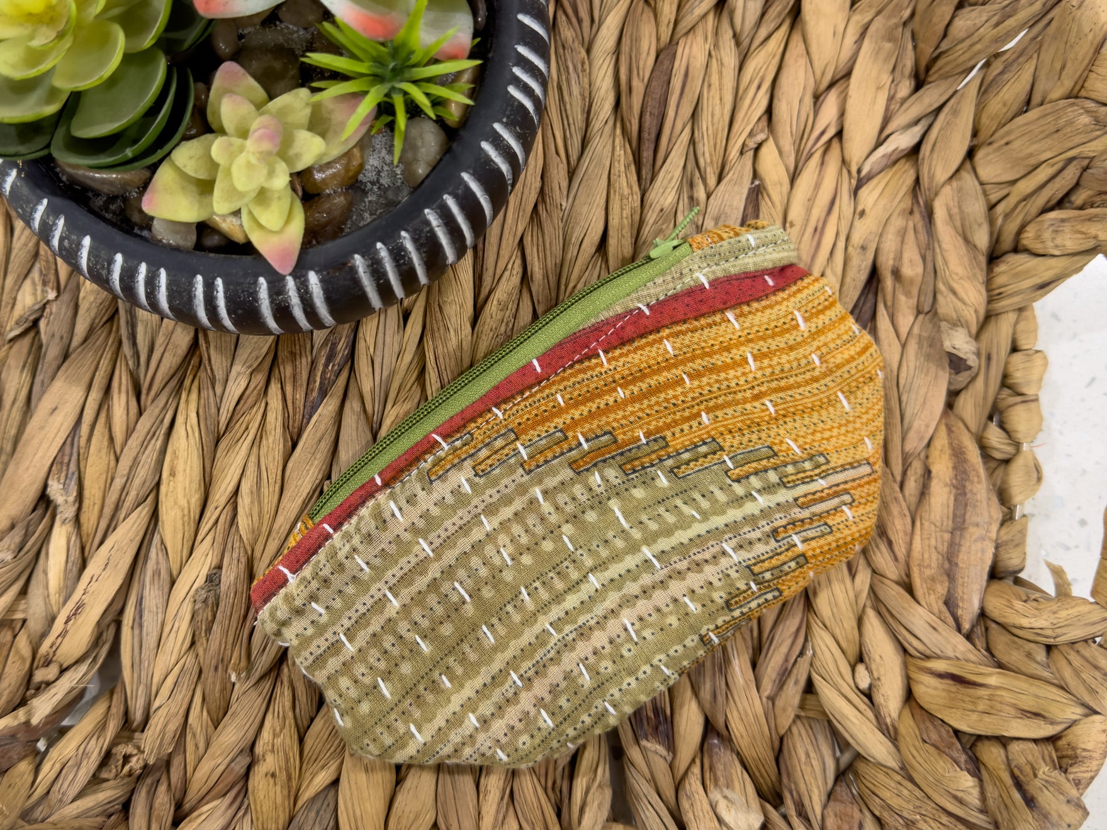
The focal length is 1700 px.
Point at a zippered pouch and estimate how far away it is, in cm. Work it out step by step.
Pixel: (591, 507)
Edges: (329, 693), (853, 321)
Span in the image = sqrt((853 - 329)^2 + (693 - 321)^2) = 643 px
Actual span: about 16.1 cm
Distance from the camera = focal length * actual span / span in the image = 1700 * 16.1 / 643 = 42.6 cm
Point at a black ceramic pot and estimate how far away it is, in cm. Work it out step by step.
Pixel: (342, 260)
Edges: (101, 286), (533, 140)
Span in the image = sqrt((533 - 101)^2 + (286 - 140)^2) = 456 px
Actual span: about 10.1 cm
Distance from the camera = focal length * actual span / span in the image = 1700 * 10.1 / 456 = 37.7 cm
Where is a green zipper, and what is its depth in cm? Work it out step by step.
Pixel: (503, 366)
Edges: (309, 513), (695, 215)
Span in the image = sqrt((695 - 309)^2 + (513 - 215)^2) = 488 px
Actual span: about 12.4 cm
Distance from the camera = focal length * actual span / span in the image = 1700 * 12.4 / 488 = 43.2 cm
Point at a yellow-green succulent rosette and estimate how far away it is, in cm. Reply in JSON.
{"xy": [38, 4], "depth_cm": 33.8}
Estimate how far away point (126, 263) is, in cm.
37.4
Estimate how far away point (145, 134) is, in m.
0.354
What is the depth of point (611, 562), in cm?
42.2
